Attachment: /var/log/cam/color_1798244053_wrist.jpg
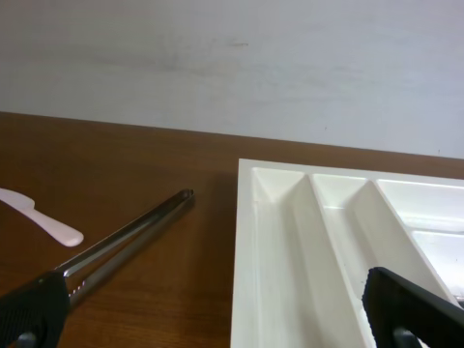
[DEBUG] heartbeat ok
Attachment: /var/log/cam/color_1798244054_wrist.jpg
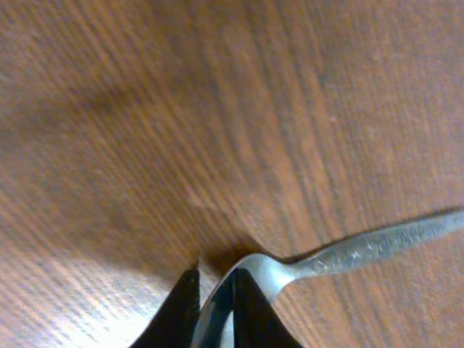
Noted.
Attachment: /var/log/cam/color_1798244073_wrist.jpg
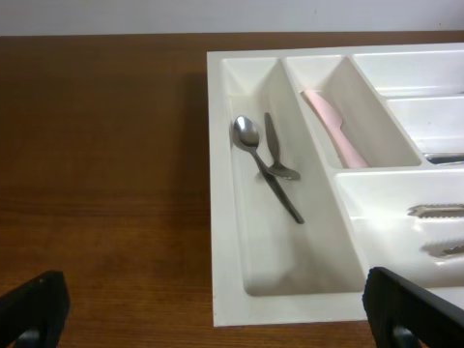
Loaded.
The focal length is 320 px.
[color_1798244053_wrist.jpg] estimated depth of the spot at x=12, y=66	58.6cm
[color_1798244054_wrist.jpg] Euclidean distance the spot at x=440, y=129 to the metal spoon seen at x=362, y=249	5.9cm
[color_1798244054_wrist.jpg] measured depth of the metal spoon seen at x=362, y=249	12.7cm
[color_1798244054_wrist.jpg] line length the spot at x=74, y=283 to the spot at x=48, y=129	4.3cm
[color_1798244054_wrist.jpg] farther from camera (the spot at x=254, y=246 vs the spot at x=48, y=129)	The spot at x=254, y=246
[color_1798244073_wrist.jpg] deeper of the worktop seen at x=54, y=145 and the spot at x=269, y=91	The spot at x=269, y=91
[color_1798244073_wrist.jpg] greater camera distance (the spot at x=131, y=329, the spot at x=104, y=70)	The spot at x=104, y=70
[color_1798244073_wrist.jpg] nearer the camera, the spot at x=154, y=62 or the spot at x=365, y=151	The spot at x=365, y=151
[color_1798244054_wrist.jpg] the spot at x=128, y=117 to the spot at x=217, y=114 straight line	2.5cm
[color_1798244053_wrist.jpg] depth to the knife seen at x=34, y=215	36.3cm
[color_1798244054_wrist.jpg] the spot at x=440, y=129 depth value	13.1cm
